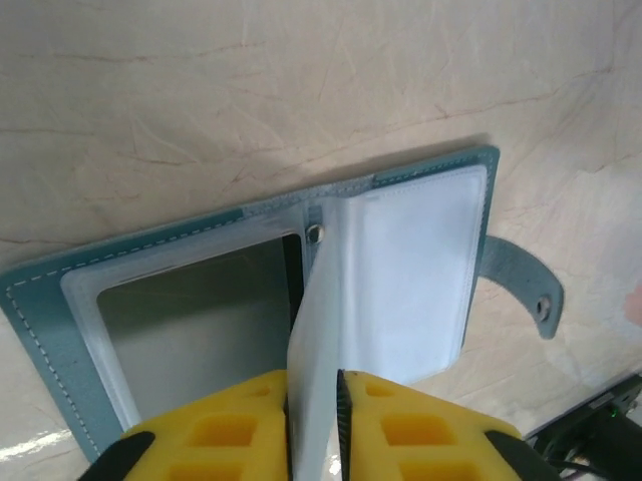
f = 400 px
Input: please estimate depth for the spot at pixel <62, 23>
I need it in centimetres.
Output: 7.5
Input: please estimate depth for the spot at pixel <228, 134>
I need it in centimetres.
Output: 10.0
Input: please estimate depth for the spot at pixel <176, 169>
I need it in centimetres.
Output: 9.7
Input: please estimate depth for the spot at pixel <205, 75>
I need it in centimetres.
Output: 9.2
Input: please estimate depth for the spot at pixel <600, 268>
I need it in centimetres.
Output: 26.3
Input: please estimate depth for the spot at pixel <270, 146>
I need it in centimetres.
Output: 10.7
Input: What's the distance from my viewpoint to the spot at pixel <625, 346>? I need it in centimetres.
Output: 38.0
Input: Any idea how far the spot at pixel <625, 346> is from the spot at pixel <600, 268>? I need it in centimetres.
Output: 18.2
